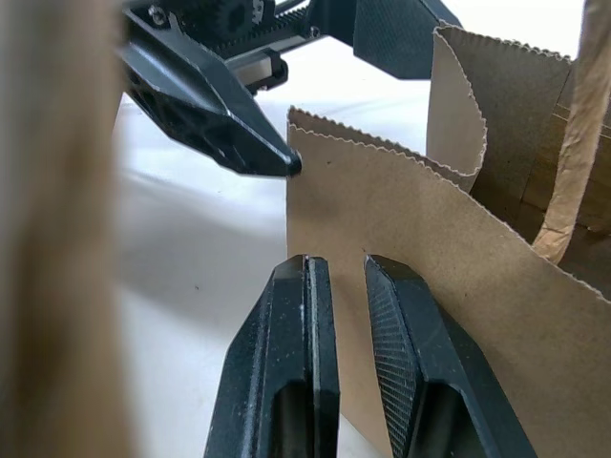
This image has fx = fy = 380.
What's the distance between the point at (566,339) and the point at (429,278)? (Unit: meters) Roughly is fine.
Answer: Estimated: 0.03 metres.
What's the distance between the point at (534,297) and the point at (360,213)? (Unit: meters) Roughly is fine.
Answer: Estimated: 0.04 metres.
What's the distance between the point at (573,323) and the point at (346,176)? (Unit: meters) Roughly is fine.
Answer: Estimated: 0.05 metres.
Find the distance between the point at (346,176) and the camera. (Unit: meters) Roughly is fine.
Answer: Around 0.09 metres.
closest to cam between the point at (534,297) and the point at (360,213)?
Answer: The point at (534,297) is closer to the camera.
Depth comparison between the point at (573,323) and the point at (429,278): which is farther?
Answer: Looks like the point at (429,278).
What's the distance to the point at (567,360) from the camera position? (Unit: meters) Roughly is fine.
Answer: Roughly 0.06 metres from the viewpoint.
